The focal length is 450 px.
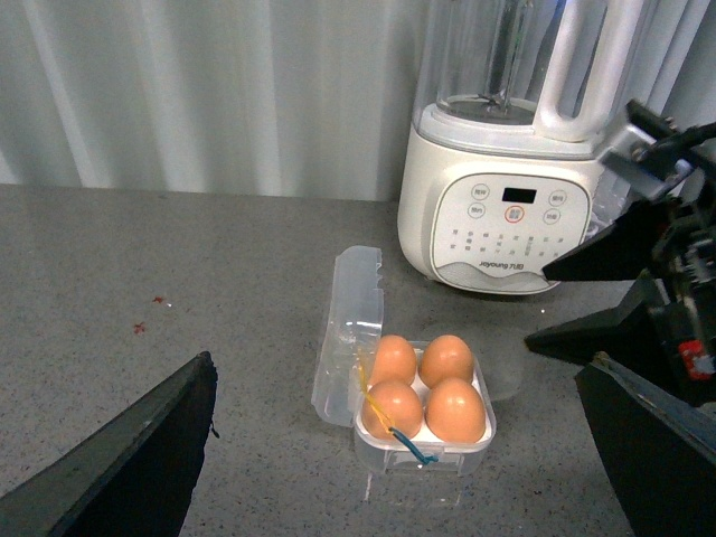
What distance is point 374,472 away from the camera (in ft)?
1.033

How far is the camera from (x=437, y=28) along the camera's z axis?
1.499 ft

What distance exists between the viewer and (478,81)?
0.510 m

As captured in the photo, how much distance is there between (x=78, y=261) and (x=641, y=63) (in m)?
0.776

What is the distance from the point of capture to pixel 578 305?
501 mm

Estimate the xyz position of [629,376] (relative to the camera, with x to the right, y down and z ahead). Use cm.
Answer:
(5.4, 2.0, 8.8)

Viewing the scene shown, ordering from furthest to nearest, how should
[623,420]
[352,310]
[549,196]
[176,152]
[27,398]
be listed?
[176,152]
[549,196]
[27,398]
[352,310]
[623,420]

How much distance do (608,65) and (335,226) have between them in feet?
1.266

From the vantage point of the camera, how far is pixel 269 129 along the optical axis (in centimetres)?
67.7

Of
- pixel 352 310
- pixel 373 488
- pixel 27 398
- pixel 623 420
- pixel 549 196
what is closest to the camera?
pixel 623 420

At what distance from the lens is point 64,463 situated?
0.216 ft

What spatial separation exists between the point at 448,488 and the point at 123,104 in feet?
2.234

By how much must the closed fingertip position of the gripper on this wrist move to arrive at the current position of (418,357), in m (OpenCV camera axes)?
(0.042, 0.046, 0.265)

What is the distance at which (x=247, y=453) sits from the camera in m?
0.324

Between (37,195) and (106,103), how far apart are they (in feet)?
0.649

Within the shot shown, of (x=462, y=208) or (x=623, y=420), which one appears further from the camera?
(x=462, y=208)

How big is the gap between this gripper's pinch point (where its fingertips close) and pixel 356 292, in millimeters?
164

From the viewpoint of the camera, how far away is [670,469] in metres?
0.075

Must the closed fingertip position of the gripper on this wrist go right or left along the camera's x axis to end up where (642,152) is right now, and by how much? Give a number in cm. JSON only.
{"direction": "right", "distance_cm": 12.7}

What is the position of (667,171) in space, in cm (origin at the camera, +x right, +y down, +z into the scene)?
(14.6, -4.9, 20.8)

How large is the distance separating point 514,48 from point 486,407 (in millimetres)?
394

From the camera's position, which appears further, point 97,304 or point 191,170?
point 191,170

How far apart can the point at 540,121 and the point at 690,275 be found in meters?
0.280

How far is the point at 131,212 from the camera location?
26.57 inches

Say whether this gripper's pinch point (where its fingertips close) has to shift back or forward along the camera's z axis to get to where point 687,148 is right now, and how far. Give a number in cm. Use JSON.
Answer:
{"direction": "forward", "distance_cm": 9.7}

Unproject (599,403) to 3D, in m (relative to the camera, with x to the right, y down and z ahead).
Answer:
(0.051, 0.027, 0.094)

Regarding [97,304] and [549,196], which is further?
[97,304]
